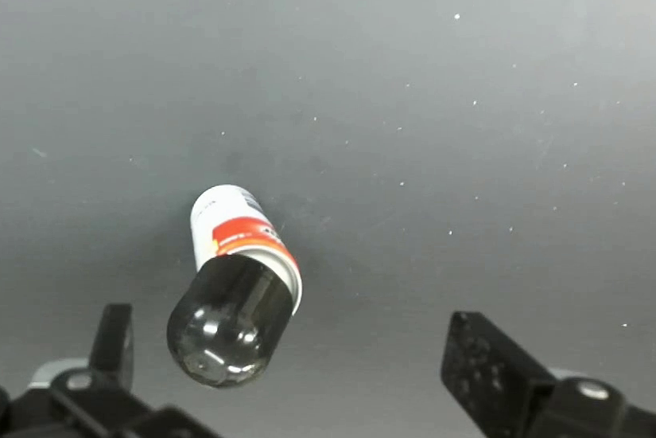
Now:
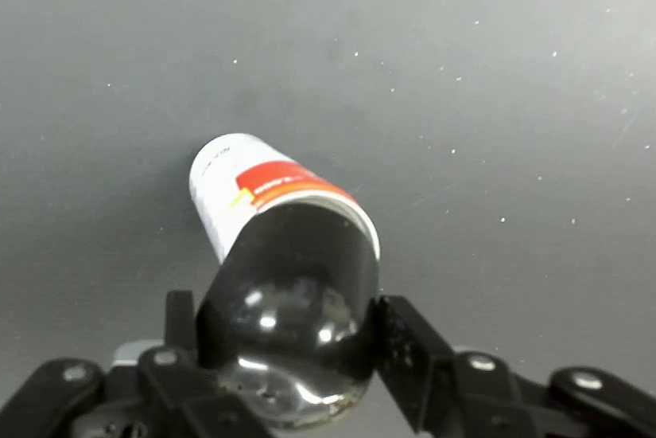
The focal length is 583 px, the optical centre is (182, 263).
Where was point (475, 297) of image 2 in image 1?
[435, 295]
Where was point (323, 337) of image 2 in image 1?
[255, 343]
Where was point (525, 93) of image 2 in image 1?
[455, 134]
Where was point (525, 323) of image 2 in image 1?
[481, 313]
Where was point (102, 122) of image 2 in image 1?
[127, 185]
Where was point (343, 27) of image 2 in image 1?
[302, 100]
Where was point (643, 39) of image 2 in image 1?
[548, 84]
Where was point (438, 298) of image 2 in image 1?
[405, 297]
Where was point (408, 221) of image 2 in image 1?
[372, 240]
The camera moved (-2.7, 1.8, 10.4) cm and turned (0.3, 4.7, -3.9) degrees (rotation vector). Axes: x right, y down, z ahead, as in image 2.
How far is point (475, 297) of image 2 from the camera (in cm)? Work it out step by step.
In image 1: (435, 295)
Lens distortion: small
With the camera's turn undone = (435, 295) rotated by (-0.3, -4.7, 3.9) degrees = (377, 312)
Parallax in x = 377 - 475 = -98 px
Pixels from centre = 377 - 182 = 195 px
Depth = (focal length × move right - pixels from centre × move ahead) / parallax = (583 × (-2.7) - 195 × 10.4) / (-98) = (-1574.1 - 2028) / (-98) = -3602.1 / (-98) = 36.8 cm
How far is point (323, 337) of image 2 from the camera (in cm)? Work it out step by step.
In image 1: (255, 343)
Lens distortion: small
With the camera's turn undone = (255, 343) rotated by (-0.3, -4.7, 3.9) degrees = (201, 349)
Parallax in x = 201 - 323 = -122 px
Pixels from centre = 201 - 182 = 19 px
Depth = (focal length × move right - pixels from centre × move ahead) / parallax = (583 × (-2.7) - 19 × 10.4) / (-122) = (-1574.1 - 197.6) / (-122) = -1771.7 / (-122) = 14.5 cm
